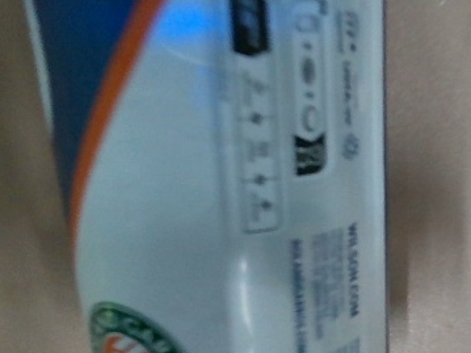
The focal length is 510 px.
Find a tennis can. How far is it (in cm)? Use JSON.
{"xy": [230, 221], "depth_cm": 9.0}
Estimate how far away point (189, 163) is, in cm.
8.7
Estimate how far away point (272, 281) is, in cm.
9.4
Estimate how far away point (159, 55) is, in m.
0.083
